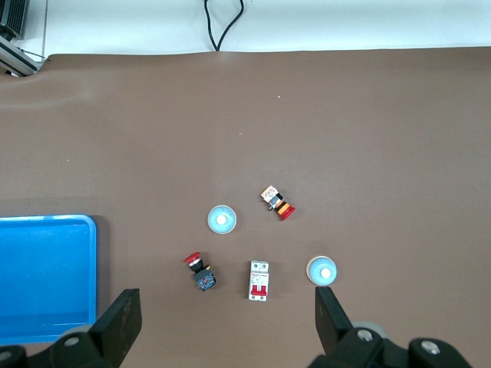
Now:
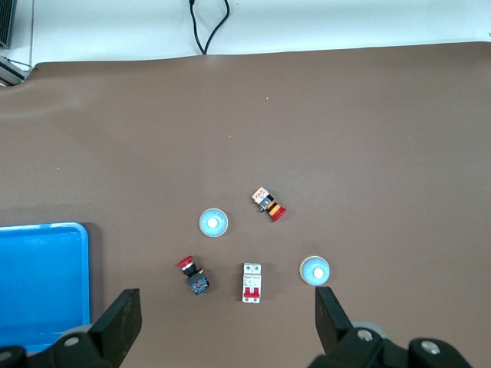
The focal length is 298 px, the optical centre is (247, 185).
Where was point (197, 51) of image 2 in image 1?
[210, 48]
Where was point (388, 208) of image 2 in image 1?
[397, 211]
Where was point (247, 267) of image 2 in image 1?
[254, 265]
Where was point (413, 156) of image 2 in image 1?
[423, 159]
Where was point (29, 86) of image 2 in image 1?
[41, 77]
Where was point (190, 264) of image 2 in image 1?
[198, 260]
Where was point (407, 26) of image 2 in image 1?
[421, 29]
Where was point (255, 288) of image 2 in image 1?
[263, 286]
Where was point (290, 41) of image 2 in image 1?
[303, 41]
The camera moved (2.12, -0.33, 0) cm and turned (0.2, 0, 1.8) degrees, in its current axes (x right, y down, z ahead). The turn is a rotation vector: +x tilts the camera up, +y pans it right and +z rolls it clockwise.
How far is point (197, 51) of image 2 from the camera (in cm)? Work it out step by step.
Same point in image 1: (210, 48)
Lens distortion: small
With the camera's turn undone = (210, 48) rotated by (-0.2, 0, -1.8) degrees = (206, 50)
Shift in x = 206 − 197 = 9 px, too small to triangulate
Estimated depth ≈ 71.9 cm
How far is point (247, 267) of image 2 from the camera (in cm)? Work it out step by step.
Same point in image 1: (254, 265)
Lens distortion: small
With the camera's turn undone = (254, 265) rotated by (-0.2, 0, -1.8) degrees = (257, 266)
Shift in x = 257 − 247 = 10 px
Pixels from centre = 257 − 247 = 10 px
Depth = (focal length × move right − pixels from centre × move ahead) / shift = (298 × 2.12 − 10 × 0) / 10 = (631.76 − 0) / 10 = 631.76 / 10 = 63.2 cm
